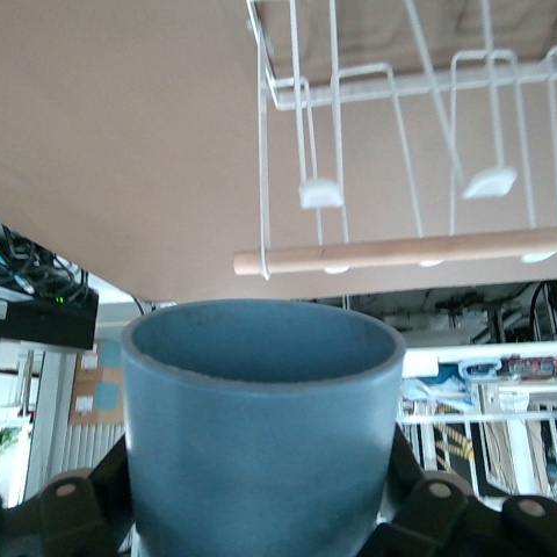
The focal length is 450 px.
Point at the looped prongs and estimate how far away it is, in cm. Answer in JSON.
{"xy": [322, 193], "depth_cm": 21.5}
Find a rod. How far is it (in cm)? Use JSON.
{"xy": [453, 248], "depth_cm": 24.1}
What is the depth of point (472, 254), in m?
0.242
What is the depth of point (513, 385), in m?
2.393
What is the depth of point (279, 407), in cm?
8.9
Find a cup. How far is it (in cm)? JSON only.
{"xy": [262, 434], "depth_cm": 8.9}
